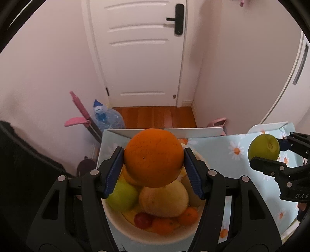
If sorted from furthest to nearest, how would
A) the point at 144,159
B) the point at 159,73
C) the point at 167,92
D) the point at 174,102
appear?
the point at 174,102 > the point at 167,92 > the point at 159,73 > the point at 144,159

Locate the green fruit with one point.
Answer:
(264, 147)

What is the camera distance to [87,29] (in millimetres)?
657

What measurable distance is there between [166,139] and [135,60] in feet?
3.314

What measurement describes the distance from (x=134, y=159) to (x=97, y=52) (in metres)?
1.084

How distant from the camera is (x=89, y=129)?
419 millimetres

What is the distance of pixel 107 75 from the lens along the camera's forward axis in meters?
1.046

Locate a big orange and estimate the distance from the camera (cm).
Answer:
(153,158), 9.7 cm

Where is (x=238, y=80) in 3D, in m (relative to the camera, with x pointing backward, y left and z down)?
(-0.489, -0.449, -0.205)

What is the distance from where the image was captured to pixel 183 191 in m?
0.143

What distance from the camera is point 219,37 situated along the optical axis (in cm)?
57.6

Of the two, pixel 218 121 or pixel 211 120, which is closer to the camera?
pixel 218 121

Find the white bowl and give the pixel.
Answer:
(124, 227)

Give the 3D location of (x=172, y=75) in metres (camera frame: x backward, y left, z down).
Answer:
(-1.074, -0.175, -0.410)

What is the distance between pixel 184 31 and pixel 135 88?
2.376ft

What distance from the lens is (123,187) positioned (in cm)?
15.7

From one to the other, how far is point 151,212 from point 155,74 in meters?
1.085

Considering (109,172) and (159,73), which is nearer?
(109,172)

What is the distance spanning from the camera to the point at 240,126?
50.4 cm

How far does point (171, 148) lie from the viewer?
10.2cm
